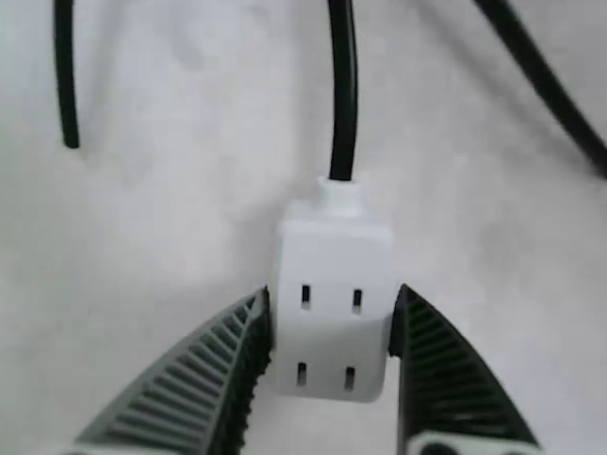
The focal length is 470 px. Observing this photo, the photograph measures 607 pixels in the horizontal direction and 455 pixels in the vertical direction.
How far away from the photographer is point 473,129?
110mm

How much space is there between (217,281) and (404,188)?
0.182 feet

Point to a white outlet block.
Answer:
(331, 256)

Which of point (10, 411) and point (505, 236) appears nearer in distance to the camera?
point (505, 236)

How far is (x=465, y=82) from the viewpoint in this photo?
106 millimetres

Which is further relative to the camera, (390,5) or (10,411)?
(10,411)

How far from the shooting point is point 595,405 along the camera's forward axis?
14.4 cm

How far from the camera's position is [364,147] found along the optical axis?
4.43 inches

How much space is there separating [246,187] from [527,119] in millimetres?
68

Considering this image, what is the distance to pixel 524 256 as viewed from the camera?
4.93 inches

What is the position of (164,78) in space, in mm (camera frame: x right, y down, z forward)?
(-31, -34, 104)

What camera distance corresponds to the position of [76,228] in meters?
0.12

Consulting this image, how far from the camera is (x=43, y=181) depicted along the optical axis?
0.12 m

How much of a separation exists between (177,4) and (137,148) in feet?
0.11

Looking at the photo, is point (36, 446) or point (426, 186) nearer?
point (426, 186)

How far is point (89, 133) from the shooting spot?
11.0 centimetres

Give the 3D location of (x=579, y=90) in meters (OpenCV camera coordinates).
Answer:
(0.061, -0.030, 0.105)

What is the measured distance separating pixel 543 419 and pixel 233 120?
12.8 centimetres
